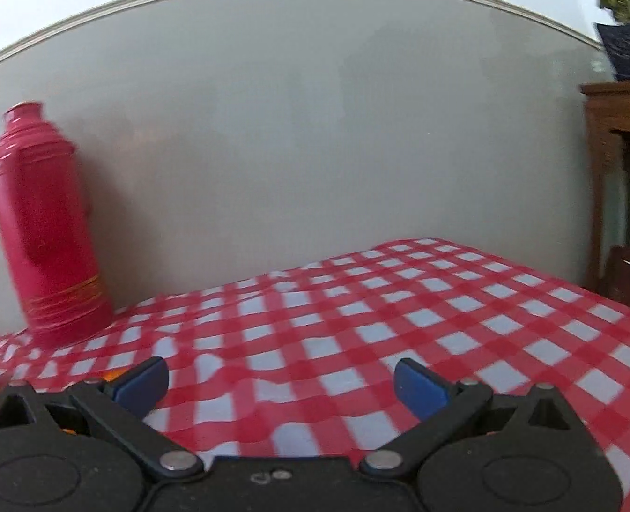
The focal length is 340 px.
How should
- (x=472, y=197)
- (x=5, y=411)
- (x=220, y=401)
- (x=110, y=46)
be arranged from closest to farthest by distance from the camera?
(x=5, y=411), (x=220, y=401), (x=110, y=46), (x=472, y=197)

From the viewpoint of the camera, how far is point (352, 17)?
53.9 centimetres

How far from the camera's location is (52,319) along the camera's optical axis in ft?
1.204

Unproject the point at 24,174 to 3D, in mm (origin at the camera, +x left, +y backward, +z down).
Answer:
(358, -316, -110)

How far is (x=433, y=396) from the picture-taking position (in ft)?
0.325

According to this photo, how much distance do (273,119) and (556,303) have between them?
0.485 metres

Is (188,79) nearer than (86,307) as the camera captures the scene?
No

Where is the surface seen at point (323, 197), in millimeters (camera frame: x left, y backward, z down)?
(-15, -588, -99)

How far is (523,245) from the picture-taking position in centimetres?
72.6

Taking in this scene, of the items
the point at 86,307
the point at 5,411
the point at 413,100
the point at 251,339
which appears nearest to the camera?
the point at 5,411

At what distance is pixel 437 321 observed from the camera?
0.330 metres

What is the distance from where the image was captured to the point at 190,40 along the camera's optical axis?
0.480 meters

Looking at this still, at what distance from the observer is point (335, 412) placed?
0.221 meters

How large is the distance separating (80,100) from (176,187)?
0.791 ft

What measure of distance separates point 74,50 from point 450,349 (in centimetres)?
70.9

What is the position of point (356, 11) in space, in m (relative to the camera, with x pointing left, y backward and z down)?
(-0.089, -0.538, -0.460)

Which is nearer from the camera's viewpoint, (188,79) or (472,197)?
(188,79)

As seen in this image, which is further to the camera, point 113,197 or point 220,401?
point 113,197

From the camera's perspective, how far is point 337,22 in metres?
0.534

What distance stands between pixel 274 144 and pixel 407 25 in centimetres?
37.5

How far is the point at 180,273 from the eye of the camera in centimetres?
54.9

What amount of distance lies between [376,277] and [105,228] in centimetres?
43.7
